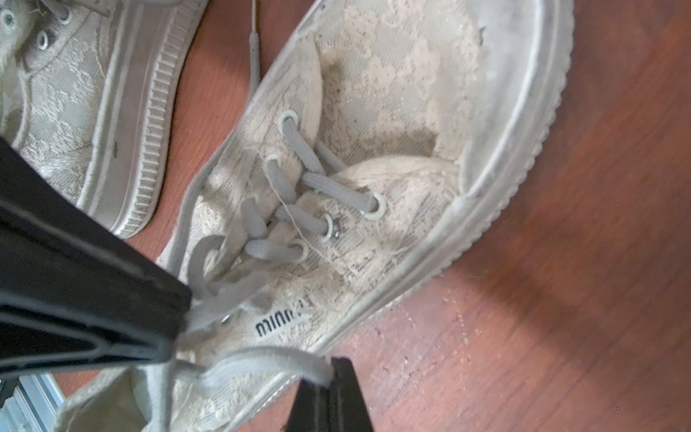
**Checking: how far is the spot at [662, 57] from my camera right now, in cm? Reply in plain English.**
In this image, the depth of the spot at [662, 57] is roughly 11.1 cm.

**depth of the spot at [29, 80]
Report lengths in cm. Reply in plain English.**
The distance from the camera to the spot at [29, 80] is 15.3 cm.

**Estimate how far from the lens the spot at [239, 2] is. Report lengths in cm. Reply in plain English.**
The spot at [239, 2] is at a depth of 17.0 cm.

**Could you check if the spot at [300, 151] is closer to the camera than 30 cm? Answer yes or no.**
yes

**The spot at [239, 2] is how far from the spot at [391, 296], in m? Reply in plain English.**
The spot at [391, 296] and the spot at [239, 2] are 0.162 m apart.

